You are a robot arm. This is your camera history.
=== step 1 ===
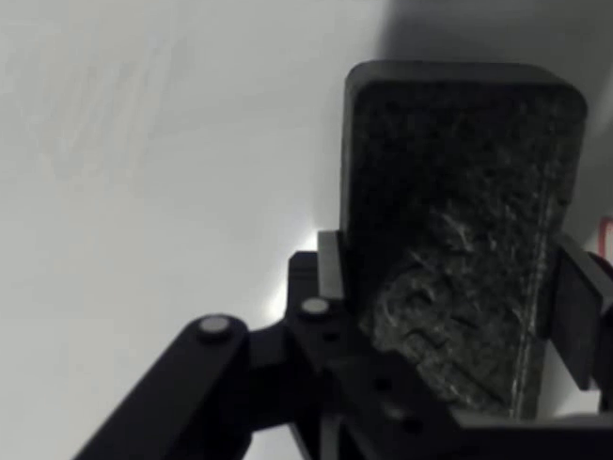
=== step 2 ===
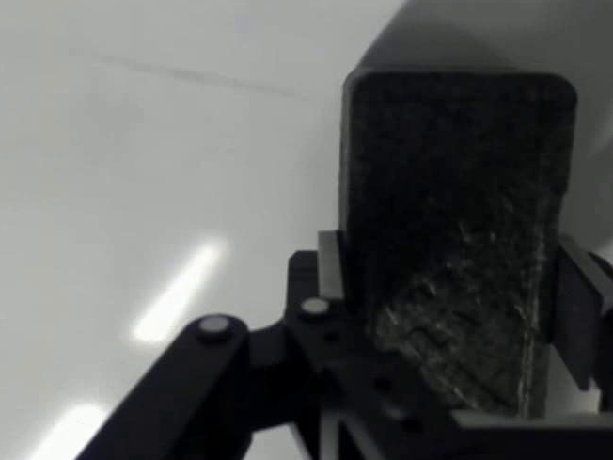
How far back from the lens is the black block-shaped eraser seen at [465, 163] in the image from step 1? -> 5.5 inches
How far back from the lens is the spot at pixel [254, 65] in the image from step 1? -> 6.9 inches
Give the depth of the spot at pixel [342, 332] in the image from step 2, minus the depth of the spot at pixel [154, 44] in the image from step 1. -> -2.4 inches
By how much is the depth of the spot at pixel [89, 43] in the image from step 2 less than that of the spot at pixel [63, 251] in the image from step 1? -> 1.6 inches
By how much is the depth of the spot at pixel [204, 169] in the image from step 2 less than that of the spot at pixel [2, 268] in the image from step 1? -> 1.6 inches
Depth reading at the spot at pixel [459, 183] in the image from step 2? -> 5.6 inches
